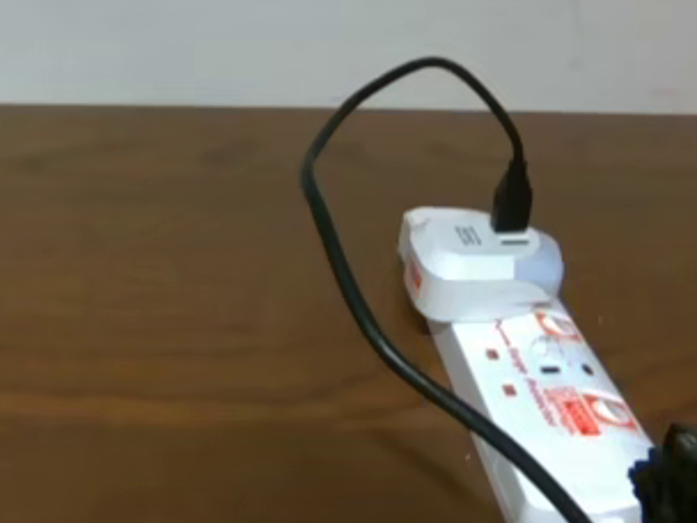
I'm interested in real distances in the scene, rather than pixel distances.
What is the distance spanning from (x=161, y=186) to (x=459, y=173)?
20.2 centimetres

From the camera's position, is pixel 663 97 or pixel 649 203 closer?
pixel 649 203

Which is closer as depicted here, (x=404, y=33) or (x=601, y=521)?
(x=601, y=521)

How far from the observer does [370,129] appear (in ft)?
1.869

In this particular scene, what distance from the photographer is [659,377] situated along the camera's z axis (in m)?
0.370

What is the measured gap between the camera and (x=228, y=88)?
59.7 centimetres

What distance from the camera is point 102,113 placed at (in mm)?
563

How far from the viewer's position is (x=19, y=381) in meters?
0.320

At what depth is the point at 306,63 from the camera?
1.957 feet

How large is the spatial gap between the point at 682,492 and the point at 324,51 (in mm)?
537

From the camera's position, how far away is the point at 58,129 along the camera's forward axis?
0.535 metres

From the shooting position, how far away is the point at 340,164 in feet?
1.699

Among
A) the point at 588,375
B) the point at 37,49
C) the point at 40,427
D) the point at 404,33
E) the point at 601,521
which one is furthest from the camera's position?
the point at 404,33

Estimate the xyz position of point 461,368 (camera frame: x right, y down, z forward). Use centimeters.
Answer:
(4.9, 4.6, 33.7)

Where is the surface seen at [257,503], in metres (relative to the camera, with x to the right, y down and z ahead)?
(-0.035, 0.091, 0.282)

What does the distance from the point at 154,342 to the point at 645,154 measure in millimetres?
398

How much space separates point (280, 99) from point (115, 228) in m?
0.230

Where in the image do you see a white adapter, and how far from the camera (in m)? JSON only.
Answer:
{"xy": [480, 258], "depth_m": 0.345}
